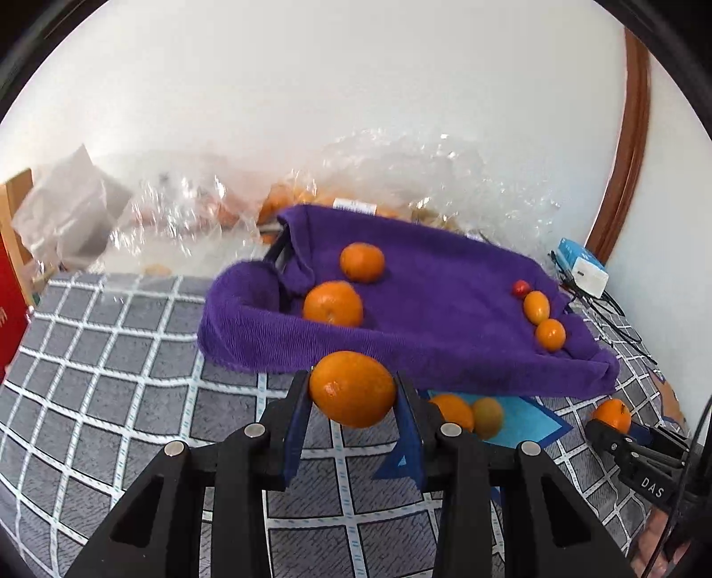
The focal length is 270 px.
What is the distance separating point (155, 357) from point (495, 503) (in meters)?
0.233

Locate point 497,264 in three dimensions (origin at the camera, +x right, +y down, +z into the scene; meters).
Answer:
(0.191, -0.058, 0.322)

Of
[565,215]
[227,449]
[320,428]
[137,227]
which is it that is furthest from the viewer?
[565,215]

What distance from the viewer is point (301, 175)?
33.6 cm

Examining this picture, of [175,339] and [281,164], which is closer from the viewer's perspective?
[175,339]

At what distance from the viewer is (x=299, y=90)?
1.035 feet

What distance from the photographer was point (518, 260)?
32.0 centimetres

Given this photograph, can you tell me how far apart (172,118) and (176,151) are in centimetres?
6.5

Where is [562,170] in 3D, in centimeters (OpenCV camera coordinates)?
(44.8, -29.6, 39.6)

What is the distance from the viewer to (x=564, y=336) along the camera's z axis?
0.205 metres

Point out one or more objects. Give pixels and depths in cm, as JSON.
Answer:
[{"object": "purple towel", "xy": [445, 320], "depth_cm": 23.0}, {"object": "greenish fruit", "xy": [487, 417], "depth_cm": 14.0}]

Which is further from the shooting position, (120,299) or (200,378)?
(120,299)

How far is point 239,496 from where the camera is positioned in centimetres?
4.8

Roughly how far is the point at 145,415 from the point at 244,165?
400 millimetres

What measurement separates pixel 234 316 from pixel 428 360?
4.61 inches

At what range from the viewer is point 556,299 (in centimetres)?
25.1

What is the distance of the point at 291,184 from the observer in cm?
34.3

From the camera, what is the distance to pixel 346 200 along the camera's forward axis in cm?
34.4
